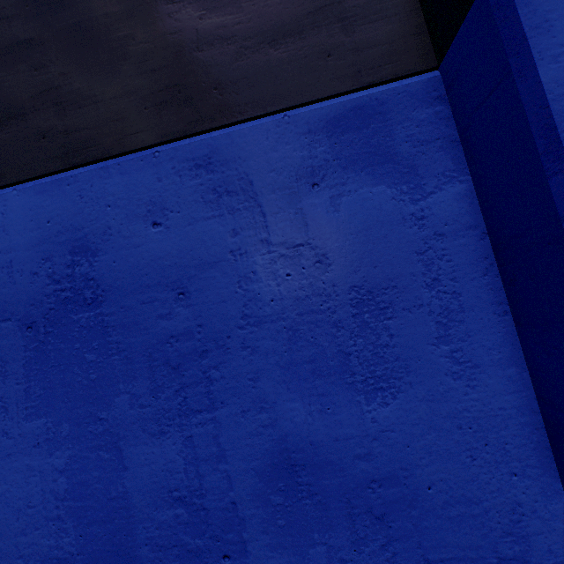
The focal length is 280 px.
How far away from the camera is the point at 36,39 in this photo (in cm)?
203

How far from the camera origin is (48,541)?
1.71 meters

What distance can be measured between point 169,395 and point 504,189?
2139mm

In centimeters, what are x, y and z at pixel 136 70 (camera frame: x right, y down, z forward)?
(-99, -143, 192)

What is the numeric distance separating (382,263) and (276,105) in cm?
119

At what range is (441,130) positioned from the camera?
1.67 metres

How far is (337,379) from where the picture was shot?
1610mm

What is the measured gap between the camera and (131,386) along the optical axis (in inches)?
68.3

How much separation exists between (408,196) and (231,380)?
4.93 feet

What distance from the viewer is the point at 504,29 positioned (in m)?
1.21

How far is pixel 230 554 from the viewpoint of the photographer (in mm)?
1591

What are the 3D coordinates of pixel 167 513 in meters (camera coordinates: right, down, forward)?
(-0.67, 1.35, 1.65)

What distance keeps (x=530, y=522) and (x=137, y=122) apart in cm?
325

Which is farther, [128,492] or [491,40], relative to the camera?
[128,492]

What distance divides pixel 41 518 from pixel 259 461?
1407mm

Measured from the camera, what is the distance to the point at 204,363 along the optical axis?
170cm

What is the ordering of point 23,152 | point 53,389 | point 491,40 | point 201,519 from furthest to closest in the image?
point 23,152
point 53,389
point 201,519
point 491,40

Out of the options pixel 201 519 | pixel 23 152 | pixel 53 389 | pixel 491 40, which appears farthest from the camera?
pixel 23 152

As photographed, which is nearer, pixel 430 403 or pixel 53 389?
pixel 430 403

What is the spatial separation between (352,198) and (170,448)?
185 cm

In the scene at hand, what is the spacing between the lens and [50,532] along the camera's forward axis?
5.61 ft

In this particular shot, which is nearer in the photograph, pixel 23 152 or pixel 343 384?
pixel 343 384

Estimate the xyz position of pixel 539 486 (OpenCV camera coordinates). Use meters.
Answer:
(1.33, 1.06, 1.46)
